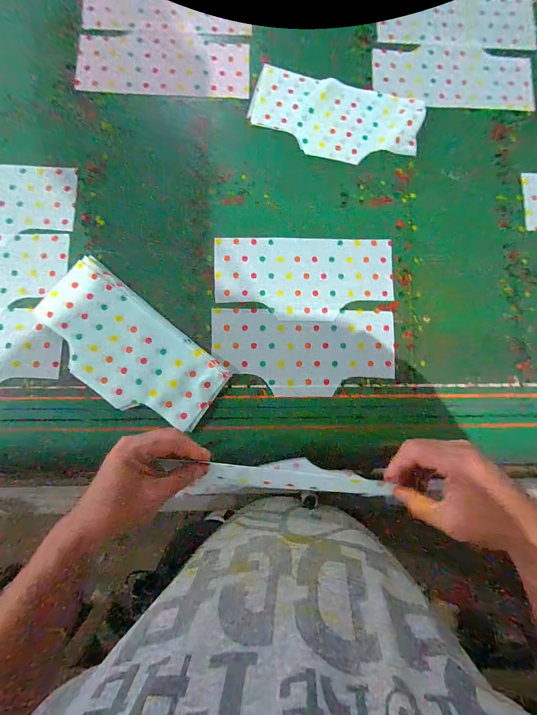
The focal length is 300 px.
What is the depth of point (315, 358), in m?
0.460
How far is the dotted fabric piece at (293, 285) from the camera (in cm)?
47.8
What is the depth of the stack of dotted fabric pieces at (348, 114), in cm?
51.0
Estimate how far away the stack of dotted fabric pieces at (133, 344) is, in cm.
44.8
